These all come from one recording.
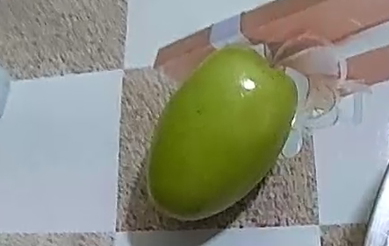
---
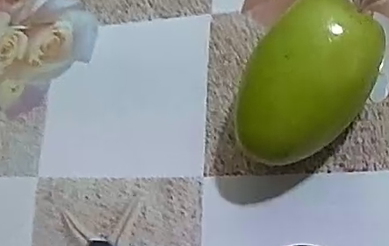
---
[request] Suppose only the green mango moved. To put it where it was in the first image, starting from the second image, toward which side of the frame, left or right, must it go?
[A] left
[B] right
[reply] A
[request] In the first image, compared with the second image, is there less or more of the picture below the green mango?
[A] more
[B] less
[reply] B
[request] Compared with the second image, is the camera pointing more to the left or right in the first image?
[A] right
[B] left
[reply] A
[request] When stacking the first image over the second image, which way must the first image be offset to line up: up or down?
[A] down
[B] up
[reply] B
